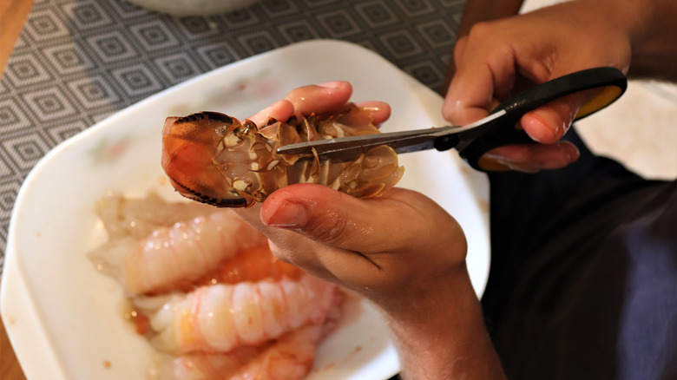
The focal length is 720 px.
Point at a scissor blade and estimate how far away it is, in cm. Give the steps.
Location: (379, 139)
Edge pixels: (279, 153), (504, 113)
Span in pixels = sqrt((504 - 279)**2 + (153 - 113)**2) = 229 px
Real span ~ 11.2 cm
Depth = focal length * real span / span in pixels = 720 * 11.2 / 229 = 35.2 cm
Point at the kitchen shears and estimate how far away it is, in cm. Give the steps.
Location: (480, 129)
Edge pixels: (279, 153), (626, 85)
Span in pixels = sqrt((626 - 279)**2 + (153 - 85)**2) = 354 px
Real span ~ 19.3 cm
Depth = focal length * real span / span in pixels = 720 * 19.3 / 354 = 39.3 cm
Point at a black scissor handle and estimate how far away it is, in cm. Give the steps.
Location: (536, 100)
Edge pixels: (460, 153), (620, 70)
Span in pixels = sqrt((620 - 460)**2 + (153 - 70)**2) = 180 px
Real span ~ 10.0 cm
Depth = focal length * real span / span in pixels = 720 * 10.0 / 180 = 40.0 cm
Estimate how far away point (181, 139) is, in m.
0.319
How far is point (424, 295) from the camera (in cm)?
39.0
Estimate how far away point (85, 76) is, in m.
0.547
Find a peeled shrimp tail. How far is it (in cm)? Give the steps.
Location: (240, 315)
Edge pixels: (155, 330), (338, 294)
Span in pixels = sqrt((338 - 155)**2 + (330 - 294)**2) = 187 px
Real span ~ 13.0 cm
Depth = focal length * real span / span in pixels = 720 * 13.0 / 187 = 50.1 cm
